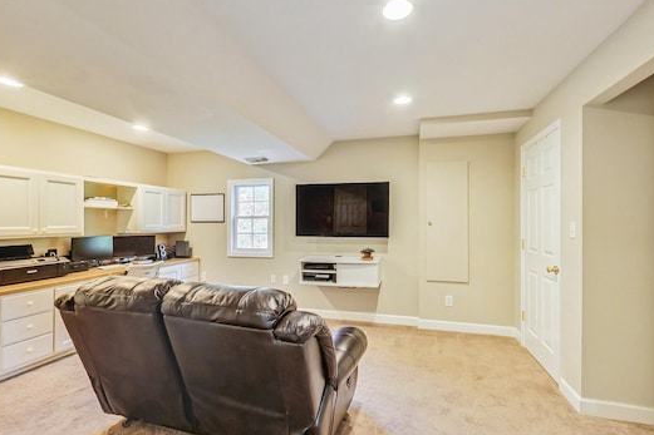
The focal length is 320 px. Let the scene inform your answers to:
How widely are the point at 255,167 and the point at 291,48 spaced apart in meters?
2.98

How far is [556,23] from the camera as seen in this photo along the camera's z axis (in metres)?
1.92

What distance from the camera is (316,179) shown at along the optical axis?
185 inches

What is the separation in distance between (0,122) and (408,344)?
4.82 metres

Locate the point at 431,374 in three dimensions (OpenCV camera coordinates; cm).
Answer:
(93, 141, 289)

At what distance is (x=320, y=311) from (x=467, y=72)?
3.46 meters

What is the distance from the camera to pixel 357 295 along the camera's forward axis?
14.7 feet

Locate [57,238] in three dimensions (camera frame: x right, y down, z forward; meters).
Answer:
(-3.09, 0.25, 3.71)

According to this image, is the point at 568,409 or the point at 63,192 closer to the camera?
the point at 568,409

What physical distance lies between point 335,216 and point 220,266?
211 cm

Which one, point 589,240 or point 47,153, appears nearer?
point 589,240

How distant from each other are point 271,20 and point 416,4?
0.80m

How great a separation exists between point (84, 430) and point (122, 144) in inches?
149

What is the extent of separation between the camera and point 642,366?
7.13 feet

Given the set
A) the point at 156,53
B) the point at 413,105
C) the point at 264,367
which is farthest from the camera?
the point at 413,105

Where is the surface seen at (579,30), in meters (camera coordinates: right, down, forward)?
(1.53, -1.14, 2.00)

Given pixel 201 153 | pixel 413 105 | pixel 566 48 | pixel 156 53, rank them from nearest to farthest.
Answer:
pixel 156 53 < pixel 566 48 < pixel 413 105 < pixel 201 153

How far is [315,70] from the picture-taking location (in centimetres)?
251

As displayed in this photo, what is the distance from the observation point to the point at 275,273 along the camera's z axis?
4883mm

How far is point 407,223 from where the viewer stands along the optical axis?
4310mm

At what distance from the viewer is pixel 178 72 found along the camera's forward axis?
1930 mm

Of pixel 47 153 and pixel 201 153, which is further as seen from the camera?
pixel 201 153

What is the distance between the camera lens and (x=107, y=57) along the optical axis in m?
1.76
